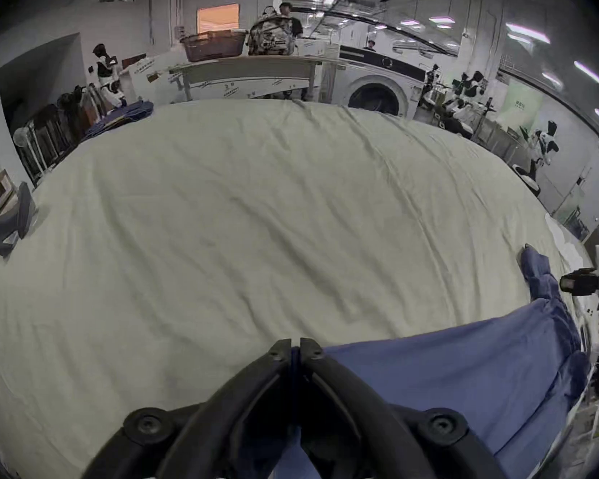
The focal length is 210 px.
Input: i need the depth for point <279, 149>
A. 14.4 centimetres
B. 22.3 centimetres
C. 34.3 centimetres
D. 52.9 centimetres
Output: C
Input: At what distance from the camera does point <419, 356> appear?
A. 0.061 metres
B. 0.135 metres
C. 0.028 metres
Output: B
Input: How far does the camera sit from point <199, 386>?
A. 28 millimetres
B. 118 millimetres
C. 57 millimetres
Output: B
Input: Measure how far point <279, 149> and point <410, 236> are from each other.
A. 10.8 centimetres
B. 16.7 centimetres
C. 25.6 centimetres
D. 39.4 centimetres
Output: C
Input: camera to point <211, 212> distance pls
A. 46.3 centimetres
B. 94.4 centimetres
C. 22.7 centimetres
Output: C
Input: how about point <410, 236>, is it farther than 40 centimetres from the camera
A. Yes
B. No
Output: B
